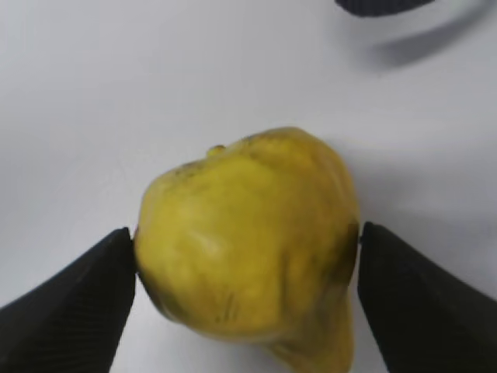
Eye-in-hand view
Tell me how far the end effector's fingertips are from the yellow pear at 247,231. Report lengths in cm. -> The yellow pear at 247,231 is 3.4 cm away.
